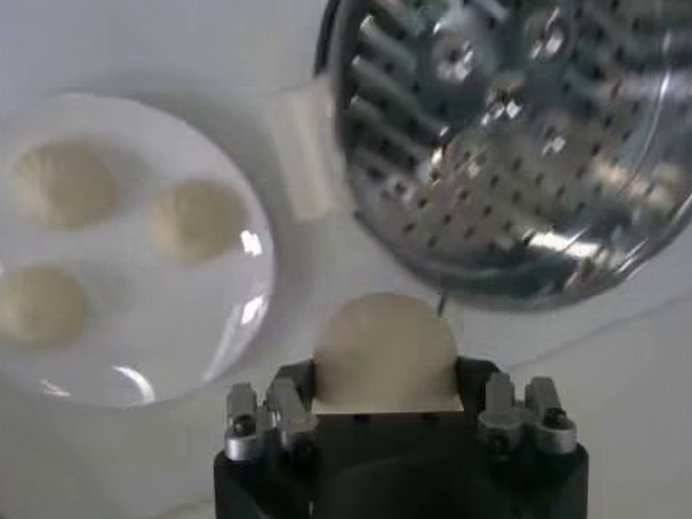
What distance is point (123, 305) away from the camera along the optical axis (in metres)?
0.510

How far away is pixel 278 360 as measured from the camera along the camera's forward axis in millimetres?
561

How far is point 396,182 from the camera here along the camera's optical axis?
14.56 inches

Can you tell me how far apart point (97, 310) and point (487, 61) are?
443 millimetres

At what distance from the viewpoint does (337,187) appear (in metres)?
0.308

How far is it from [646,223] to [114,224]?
47.6 centimetres

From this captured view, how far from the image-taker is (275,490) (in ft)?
0.425

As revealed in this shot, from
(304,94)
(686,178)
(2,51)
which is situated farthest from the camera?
(2,51)

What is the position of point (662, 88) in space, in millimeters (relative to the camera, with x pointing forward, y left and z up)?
(371, -257, 138)

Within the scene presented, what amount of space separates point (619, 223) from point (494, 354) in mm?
289

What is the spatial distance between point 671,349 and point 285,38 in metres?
0.637

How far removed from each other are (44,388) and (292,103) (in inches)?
16.67

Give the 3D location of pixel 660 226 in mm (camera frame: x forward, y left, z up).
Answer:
(334, -231, 24)

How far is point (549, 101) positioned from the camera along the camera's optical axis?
0.365 m

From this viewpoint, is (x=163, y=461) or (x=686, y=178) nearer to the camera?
(x=686, y=178)

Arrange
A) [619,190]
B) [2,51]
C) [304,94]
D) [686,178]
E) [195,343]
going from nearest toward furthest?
[304,94], [686,178], [619,190], [2,51], [195,343]

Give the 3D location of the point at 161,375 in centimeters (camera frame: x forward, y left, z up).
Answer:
(52.9, 20.1, -12.6)

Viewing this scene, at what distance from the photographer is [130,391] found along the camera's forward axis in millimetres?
526

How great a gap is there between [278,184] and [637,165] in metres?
0.335

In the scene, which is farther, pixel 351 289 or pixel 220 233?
pixel 351 289

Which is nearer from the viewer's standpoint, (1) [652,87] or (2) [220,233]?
(1) [652,87]

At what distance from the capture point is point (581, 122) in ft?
1.218

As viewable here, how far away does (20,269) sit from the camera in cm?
48.2
